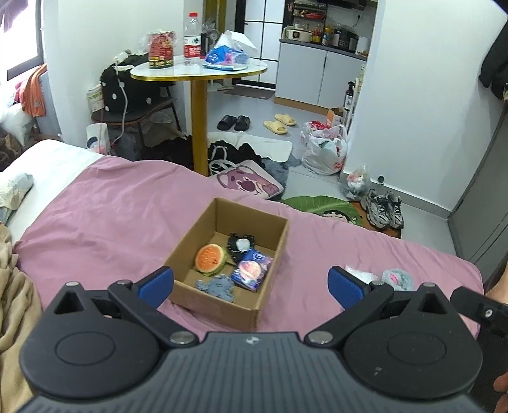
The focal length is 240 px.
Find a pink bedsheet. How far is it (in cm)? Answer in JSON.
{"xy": [115, 224], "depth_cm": 49.4}
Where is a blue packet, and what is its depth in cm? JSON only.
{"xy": [249, 273], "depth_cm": 40.9}
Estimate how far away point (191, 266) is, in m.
0.426
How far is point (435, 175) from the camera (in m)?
1.168
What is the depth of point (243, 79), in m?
2.821
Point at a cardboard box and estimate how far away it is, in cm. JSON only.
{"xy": [224, 217], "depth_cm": 47.5}
